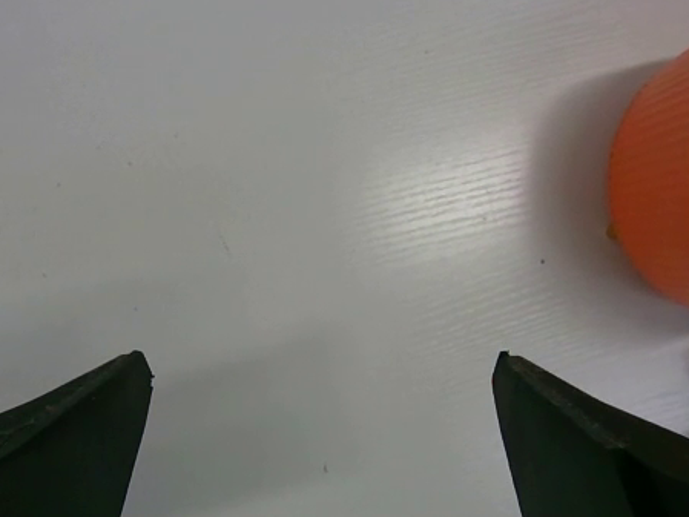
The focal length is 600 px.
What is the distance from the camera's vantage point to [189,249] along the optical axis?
0.317 m

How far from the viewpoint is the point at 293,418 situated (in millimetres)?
320

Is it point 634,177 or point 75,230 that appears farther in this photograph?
point 75,230

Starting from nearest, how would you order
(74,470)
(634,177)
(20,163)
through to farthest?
(74,470) < (634,177) < (20,163)

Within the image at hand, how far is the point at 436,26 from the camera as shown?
324mm

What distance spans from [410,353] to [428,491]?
0.256 feet

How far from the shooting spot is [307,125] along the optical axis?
320 mm

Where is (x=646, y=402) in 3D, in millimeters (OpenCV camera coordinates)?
(170, 81, 332)

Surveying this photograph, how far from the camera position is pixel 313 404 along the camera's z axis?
12.63 inches

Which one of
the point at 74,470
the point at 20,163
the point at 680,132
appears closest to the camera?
the point at 74,470

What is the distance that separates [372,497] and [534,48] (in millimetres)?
259

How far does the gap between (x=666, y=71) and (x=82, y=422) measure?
0.944ft

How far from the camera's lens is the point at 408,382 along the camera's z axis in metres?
0.324

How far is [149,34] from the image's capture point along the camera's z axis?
315 millimetres

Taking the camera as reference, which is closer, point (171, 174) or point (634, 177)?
point (634, 177)

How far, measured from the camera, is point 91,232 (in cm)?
31.4

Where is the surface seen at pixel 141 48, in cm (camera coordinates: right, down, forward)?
(-10.4, -10.8, 31.5)

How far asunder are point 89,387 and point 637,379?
30.6cm

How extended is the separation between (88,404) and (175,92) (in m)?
0.235

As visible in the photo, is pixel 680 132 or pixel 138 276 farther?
pixel 138 276

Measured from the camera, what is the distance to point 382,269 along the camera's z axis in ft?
1.059

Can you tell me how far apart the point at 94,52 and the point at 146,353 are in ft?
0.517

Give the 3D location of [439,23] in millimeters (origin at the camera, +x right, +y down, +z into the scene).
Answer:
(50, -124, 324)
